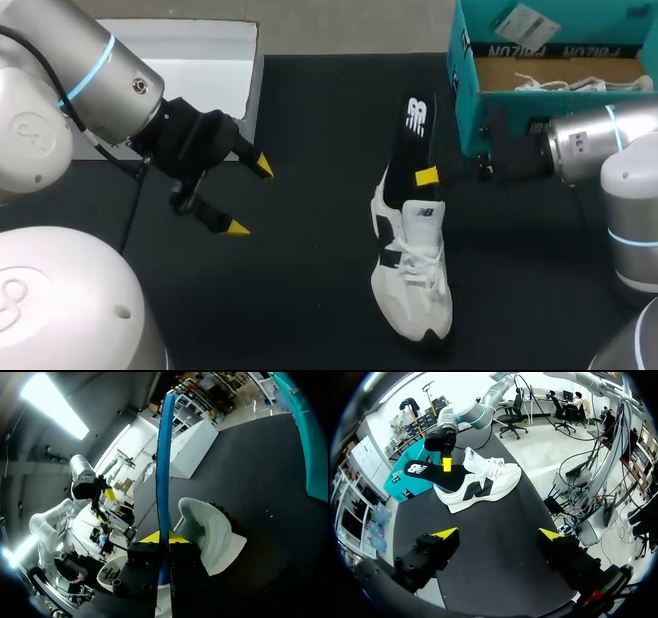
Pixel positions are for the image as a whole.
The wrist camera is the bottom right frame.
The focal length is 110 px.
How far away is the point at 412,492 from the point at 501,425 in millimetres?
3029

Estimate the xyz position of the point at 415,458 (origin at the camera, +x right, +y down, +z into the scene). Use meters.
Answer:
(-0.641, -0.268, 0.652)

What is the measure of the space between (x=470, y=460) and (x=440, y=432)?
0.582 ft

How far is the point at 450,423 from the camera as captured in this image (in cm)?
32.2

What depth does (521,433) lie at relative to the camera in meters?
2.17

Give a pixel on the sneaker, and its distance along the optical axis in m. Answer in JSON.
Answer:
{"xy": [478, 483], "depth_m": 0.310}

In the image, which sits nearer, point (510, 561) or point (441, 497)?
point (510, 561)

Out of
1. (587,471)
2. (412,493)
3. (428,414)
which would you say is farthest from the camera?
(428,414)

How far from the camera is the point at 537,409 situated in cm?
265.7

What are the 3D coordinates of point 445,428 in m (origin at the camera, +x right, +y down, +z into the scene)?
(-0.182, -0.227, 0.307)

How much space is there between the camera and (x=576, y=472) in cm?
77.8

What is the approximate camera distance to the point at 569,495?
87.6cm

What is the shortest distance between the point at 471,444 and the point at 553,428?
267.6cm

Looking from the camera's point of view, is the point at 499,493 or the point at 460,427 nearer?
the point at 499,493

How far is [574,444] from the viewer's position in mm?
1717

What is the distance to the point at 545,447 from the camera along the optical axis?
68.37 inches

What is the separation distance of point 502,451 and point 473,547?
444mm

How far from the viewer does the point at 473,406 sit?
1.145ft
